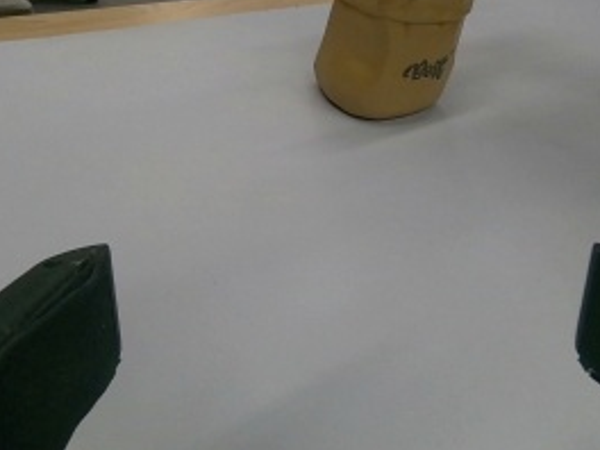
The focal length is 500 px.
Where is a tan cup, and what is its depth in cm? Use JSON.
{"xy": [387, 48], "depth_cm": 26.8}
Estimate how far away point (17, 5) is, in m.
1.606
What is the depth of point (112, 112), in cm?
27.3
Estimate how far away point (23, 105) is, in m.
0.269
